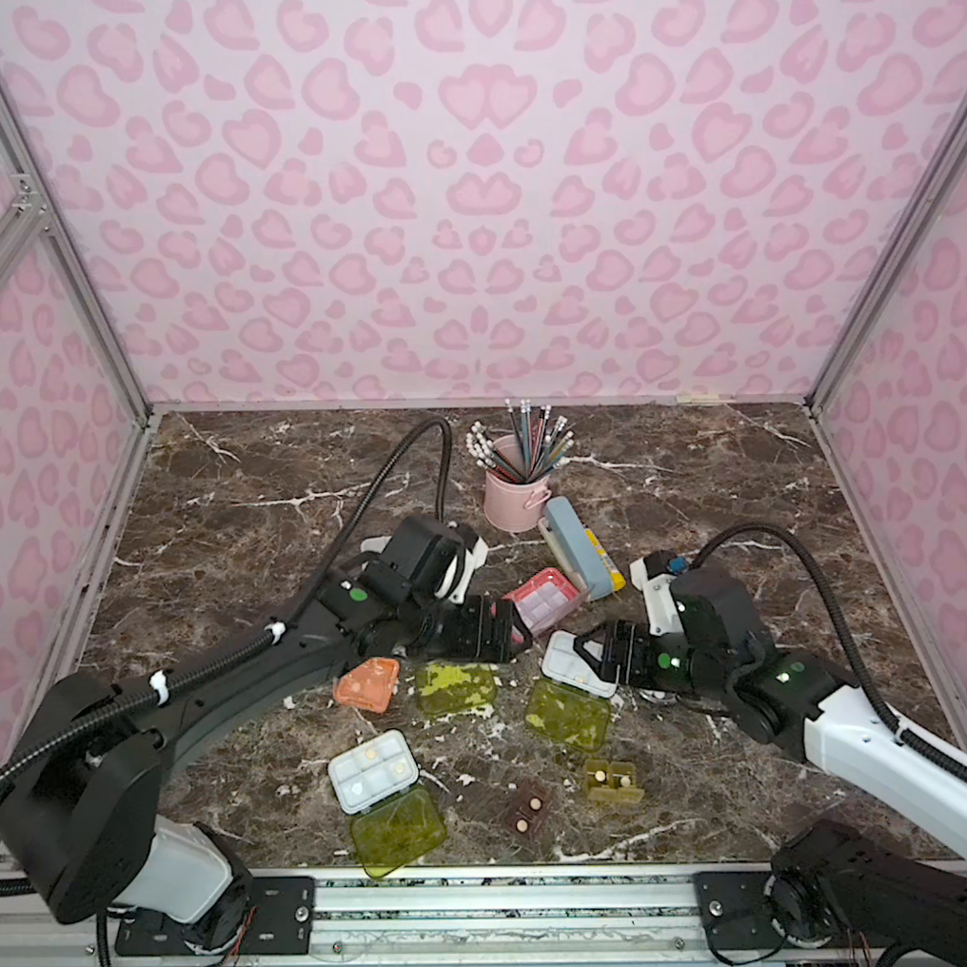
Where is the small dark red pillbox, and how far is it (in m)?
(530, 806), 0.817 m
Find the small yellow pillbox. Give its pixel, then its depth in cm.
(613, 783), 82.4 cm
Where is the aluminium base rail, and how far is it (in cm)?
(611, 917), 76.4 cm
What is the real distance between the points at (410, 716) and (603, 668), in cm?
27.6
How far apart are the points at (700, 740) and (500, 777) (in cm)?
24.9
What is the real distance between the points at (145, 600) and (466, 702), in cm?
47.3
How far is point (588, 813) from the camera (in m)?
0.819
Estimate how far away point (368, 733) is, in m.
0.877
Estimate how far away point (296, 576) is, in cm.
102.3
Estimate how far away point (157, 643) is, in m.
0.961
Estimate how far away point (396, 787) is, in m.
0.826
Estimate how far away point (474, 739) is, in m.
0.875
